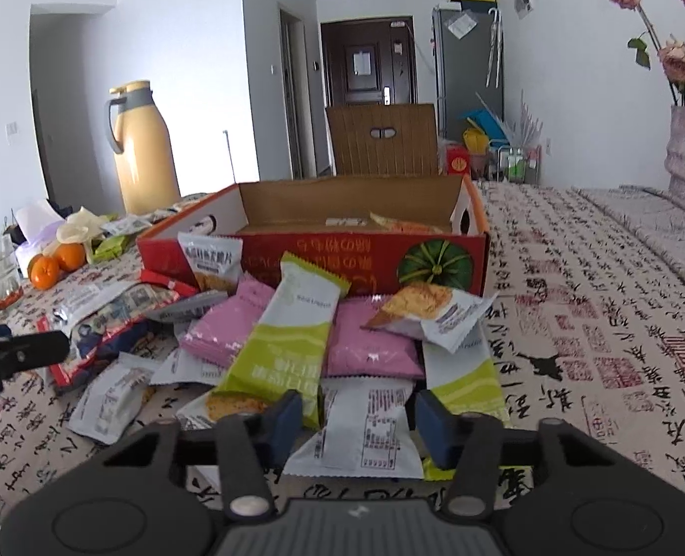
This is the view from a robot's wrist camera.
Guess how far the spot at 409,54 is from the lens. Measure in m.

4.118 metres.

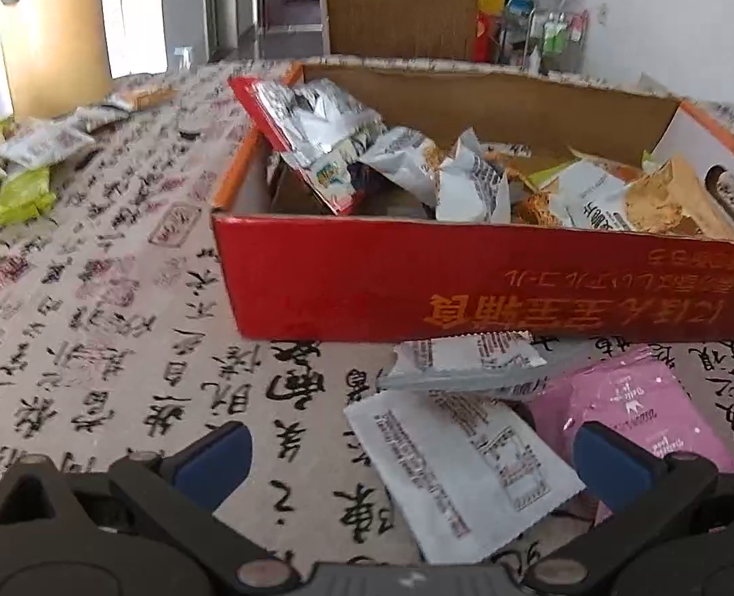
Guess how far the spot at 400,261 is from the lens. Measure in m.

0.199 metres.

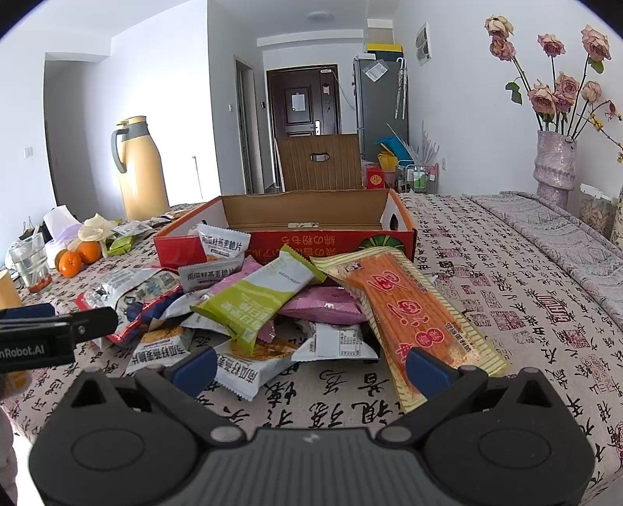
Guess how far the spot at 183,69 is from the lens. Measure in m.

2.167 metres.

